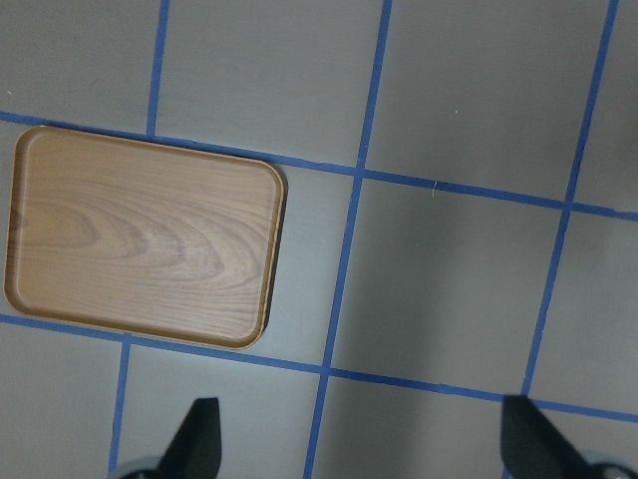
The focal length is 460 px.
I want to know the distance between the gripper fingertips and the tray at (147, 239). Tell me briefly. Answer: roughly 44.0 cm
